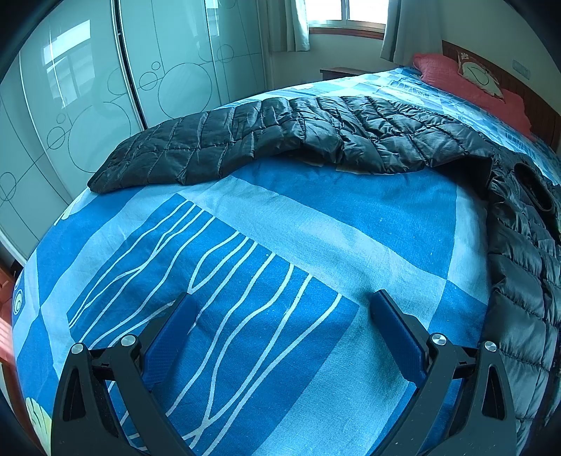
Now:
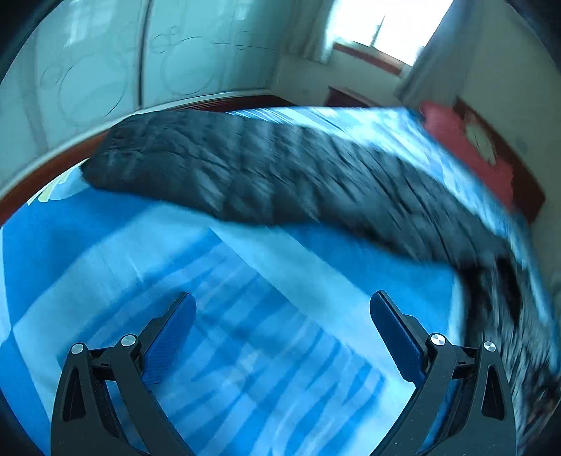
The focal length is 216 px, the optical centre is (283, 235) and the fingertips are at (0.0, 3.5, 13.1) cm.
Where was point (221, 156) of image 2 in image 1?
[187, 142]
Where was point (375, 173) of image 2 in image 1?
[335, 113]
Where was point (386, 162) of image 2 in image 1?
[354, 103]
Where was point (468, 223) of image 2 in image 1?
[450, 126]
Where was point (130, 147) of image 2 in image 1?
[122, 160]
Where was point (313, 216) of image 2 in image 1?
[252, 155]
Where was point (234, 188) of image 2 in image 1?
[194, 159]
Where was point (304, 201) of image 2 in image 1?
[244, 147]
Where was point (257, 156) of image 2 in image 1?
[215, 133]
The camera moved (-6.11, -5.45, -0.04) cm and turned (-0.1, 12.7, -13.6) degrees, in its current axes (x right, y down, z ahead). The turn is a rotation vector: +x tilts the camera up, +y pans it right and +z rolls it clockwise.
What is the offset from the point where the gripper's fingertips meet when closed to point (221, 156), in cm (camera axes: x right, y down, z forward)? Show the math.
In image 1: (187, 142)
Lens distortion: too large to triangulate
Depth ≈ 16.8 cm
Right of the camera ≈ -5.2 cm
Down from the camera ≈ -6.6 cm
From the fingertips = (right, down, depth) − fingertips = (-5.2, -6.6, 16.8) − (0.0, 3.5, 13.1) = (-5.2, -10.1, 3.7) cm
Would closing now pinch that exact spot? no
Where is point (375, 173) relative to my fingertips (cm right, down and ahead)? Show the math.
In image 1: (335, 113)
Lens distortion: large, but it mostly cancels out here
With the camera's turn undone = (335, 113) rotated by (0.1, -12.7, 13.6) degrees = (313, 127)
Parallax in x = 313 − 375 = -62 px
Pixels from centre = 313 − 283 = 30 px
Depth = (focal length × move right − pixels from centre × move ahead) ÷ parallax = (216 × (-6.11) − 30 × (-0.04)) ÷ (-62) = (-1319.76 − (-1.2)) ÷ (-62) = -1318.56 ÷ (-62) = 21.3 cm
Right of the camera ≈ 10.1 cm
Down from the camera ≈ -6.7 cm
From the fingertips = (right, down, depth) − fingertips = (10.1, -6.7, 21.3) − (0.0, 3.5, 13.1) = (10.1, -10.2, 8.2) cm
Would closing now pinch that exact spot? no
